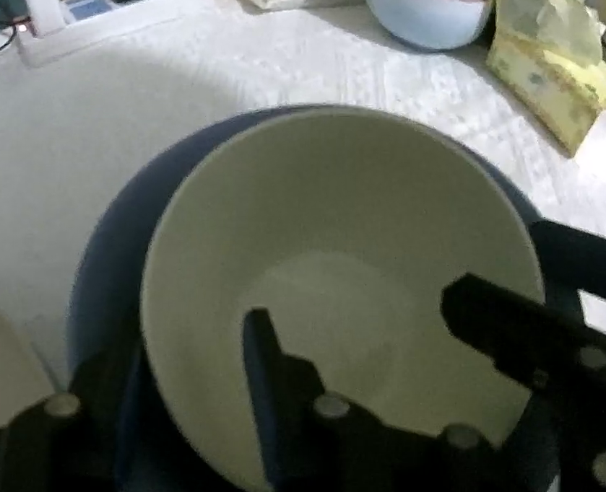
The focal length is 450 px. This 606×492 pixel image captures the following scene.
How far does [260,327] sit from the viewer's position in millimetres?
112

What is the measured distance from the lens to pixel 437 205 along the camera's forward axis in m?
0.15

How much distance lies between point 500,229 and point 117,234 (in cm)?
12.4

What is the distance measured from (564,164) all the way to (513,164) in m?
0.05

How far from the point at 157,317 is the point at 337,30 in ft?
1.12

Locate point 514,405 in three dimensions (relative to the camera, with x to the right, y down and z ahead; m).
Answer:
(0.063, 0.045, 0.112)

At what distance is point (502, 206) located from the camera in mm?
136

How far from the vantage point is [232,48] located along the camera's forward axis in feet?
1.10

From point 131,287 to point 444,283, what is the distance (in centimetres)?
11.0

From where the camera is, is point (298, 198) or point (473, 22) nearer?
point (298, 198)

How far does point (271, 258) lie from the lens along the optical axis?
0.17m

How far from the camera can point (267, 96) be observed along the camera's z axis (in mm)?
303

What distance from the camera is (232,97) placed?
0.30 meters

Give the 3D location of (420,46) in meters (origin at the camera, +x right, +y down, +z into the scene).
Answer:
(0.114, -0.173, 0.363)

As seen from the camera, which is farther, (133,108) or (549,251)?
(133,108)

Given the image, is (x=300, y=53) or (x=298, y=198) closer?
(x=298, y=198)

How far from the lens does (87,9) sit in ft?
1.05

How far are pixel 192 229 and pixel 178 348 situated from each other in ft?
0.12

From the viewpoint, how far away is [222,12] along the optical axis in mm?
370

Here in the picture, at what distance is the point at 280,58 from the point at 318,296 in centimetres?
23.0

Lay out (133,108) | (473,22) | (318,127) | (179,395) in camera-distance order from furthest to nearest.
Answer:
(473,22) > (133,108) > (318,127) > (179,395)

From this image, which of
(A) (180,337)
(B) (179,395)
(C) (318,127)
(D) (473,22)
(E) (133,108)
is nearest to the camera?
(B) (179,395)

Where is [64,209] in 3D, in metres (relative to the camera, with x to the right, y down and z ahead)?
(-0.136, -0.020, 0.228)
